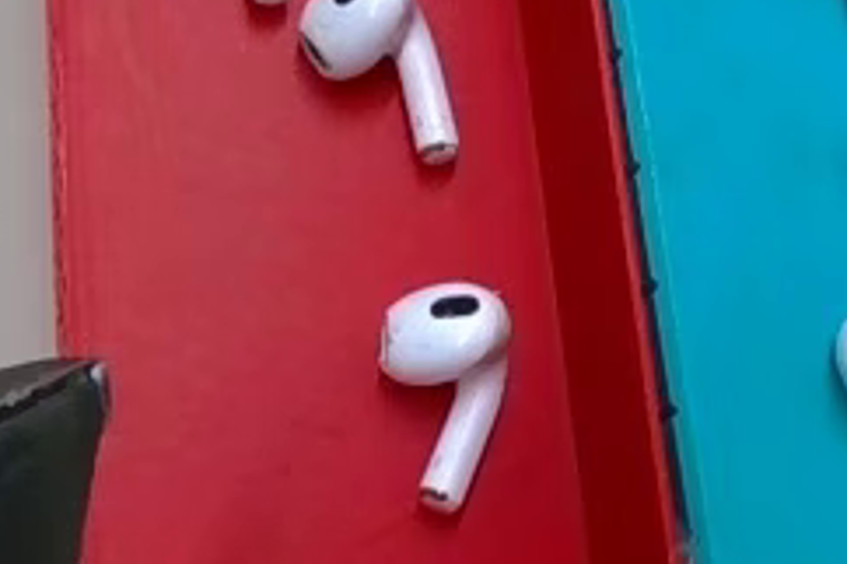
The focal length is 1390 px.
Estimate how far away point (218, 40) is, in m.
0.20
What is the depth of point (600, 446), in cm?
18.7
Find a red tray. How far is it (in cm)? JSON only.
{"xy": [243, 201], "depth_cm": 19.7}
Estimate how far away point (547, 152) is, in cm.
20.4
